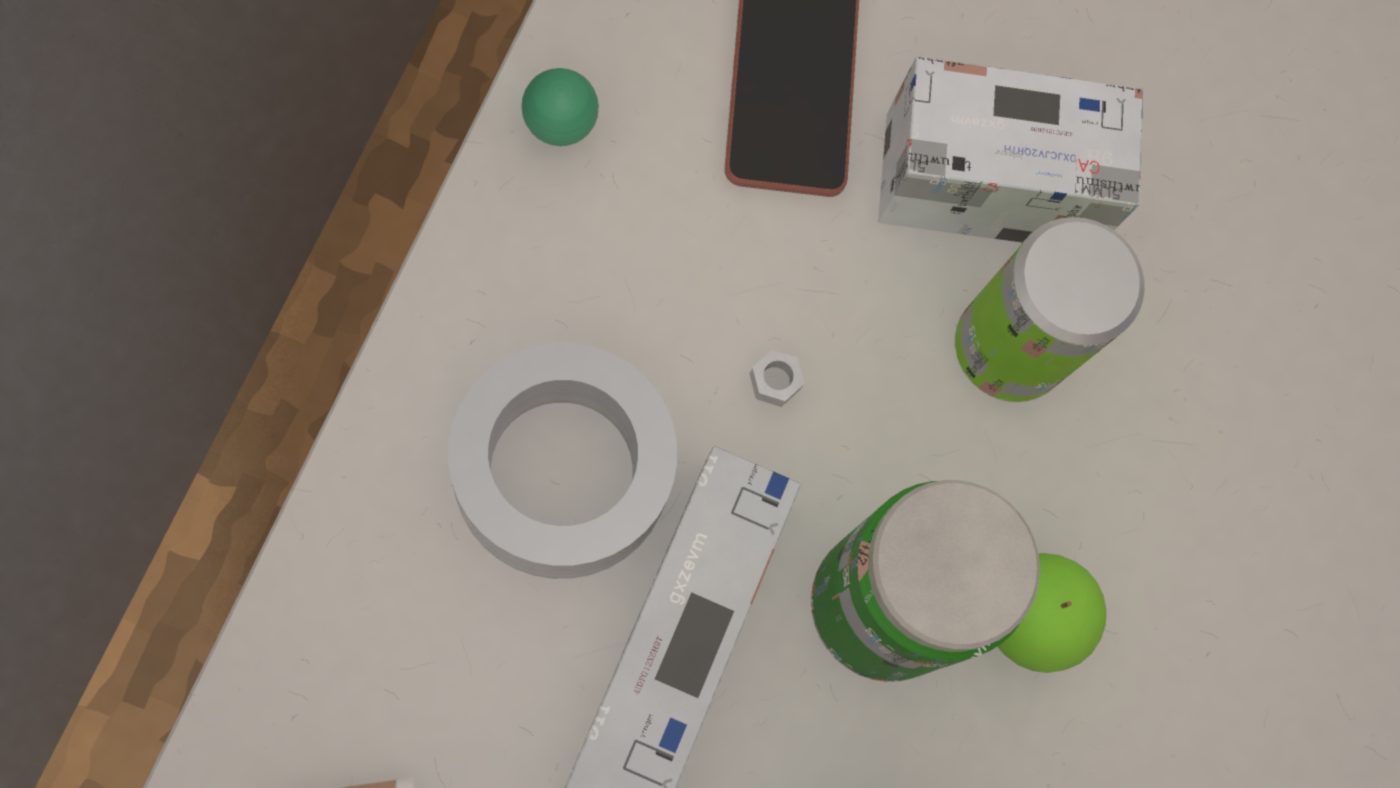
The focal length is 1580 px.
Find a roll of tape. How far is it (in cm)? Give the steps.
Position in the image: (573, 385)
Opposite edges: (562, 343), (562, 578)
Size in pixels = 578 − 343 = 235 px
Real size ≈ 12.0 cm
Depth = focal length × real size / size in pixels = 1580 × 12.0 / 235 = 80.7 cm
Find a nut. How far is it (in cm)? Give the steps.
Position in the image: (780, 363)
Opposite edges: (755, 397), (797, 359)
Size in pixels = √((797 − 755)² + (397 − 359)²) = 57 px
Real size ≈ 3.2 cm
Depth = focal length × real size / size in pixels = 1580 × 3.2 / 57 = 88.7 cm
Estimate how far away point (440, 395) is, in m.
0.851
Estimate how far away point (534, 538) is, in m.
0.789
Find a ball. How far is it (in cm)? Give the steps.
Position in the image: (560, 107)
Opposite edges: (521, 107), (598, 107)
Size in pixels = 598 − 521 = 77 px
Real size ≈ 4.2 cm
Depth = focal length × real size / size in pixels = 1580 × 4.2 / 77 = 86.2 cm
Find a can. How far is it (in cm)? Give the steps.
Position in the image: (1049, 309)
Opposite edges: (1003, 266), (1092, 355)
Size in pixels = √((1092 − 1003)² + (355 − 266)²) = 126 px
Real size ≈ 6.2 cm
Depth = focal length × real size / size in pixels = 1580 × 6.2 / 126 = 77.7 cm
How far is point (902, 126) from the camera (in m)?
0.863
